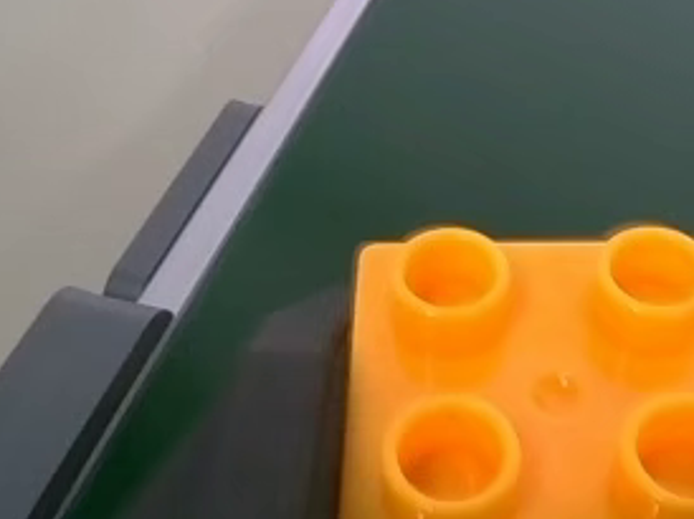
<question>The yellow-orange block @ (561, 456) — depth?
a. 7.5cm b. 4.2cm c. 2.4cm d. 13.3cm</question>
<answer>a. 7.5cm</answer>
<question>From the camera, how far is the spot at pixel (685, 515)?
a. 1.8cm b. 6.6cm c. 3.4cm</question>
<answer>b. 6.6cm</answer>
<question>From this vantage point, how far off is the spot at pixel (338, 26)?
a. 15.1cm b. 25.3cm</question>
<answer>a. 15.1cm</answer>
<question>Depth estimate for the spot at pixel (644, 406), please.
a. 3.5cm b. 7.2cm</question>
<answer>b. 7.2cm</answer>
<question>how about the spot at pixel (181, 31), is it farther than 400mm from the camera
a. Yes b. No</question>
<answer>b. No</answer>
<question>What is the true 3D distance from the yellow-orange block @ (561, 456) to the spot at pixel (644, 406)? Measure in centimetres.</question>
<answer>0.8cm.</answer>
